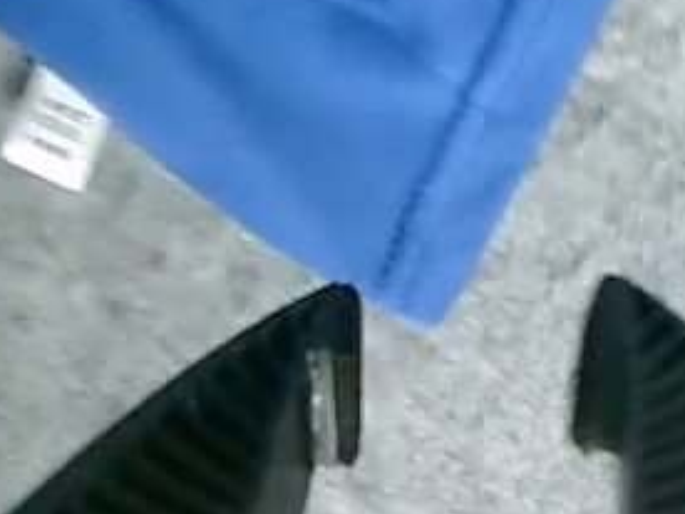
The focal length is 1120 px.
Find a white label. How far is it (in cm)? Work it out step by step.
Position in the image: (53, 132)
Opposite edges: (38, 176), (74, 89)
Span in pixels = sqrt((74 - 38)^2 + (176 - 89)^2) = 94 px
Real span: about 1.8 cm
Distance from the camera = focal length * real span / span in pixels = 1120 * 1.8 / 94 = 21.4 cm
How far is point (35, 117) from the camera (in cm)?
20.4
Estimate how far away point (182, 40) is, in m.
0.20
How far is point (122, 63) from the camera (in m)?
0.20
